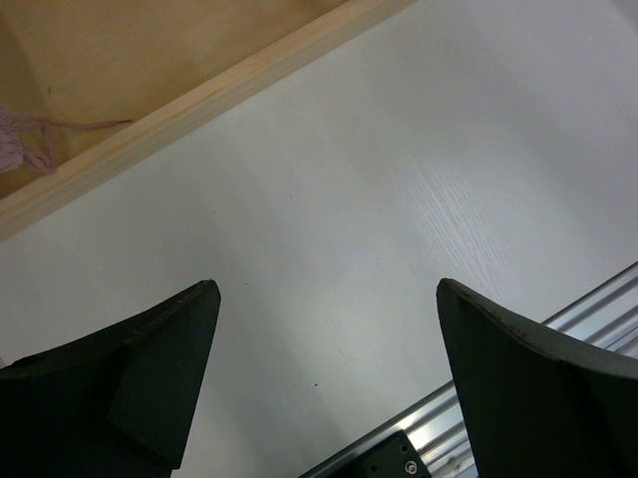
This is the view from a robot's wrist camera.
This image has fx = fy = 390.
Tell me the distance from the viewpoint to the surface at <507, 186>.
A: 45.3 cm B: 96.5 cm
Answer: A
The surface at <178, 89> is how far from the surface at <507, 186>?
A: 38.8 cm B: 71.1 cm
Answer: A
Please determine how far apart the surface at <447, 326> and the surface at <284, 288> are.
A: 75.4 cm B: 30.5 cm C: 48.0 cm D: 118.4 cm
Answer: B
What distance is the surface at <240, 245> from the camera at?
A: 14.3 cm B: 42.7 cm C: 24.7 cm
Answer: B
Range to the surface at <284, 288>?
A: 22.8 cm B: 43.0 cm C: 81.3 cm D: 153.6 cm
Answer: B
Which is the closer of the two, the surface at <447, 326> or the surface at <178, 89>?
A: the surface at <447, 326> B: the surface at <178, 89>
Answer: A
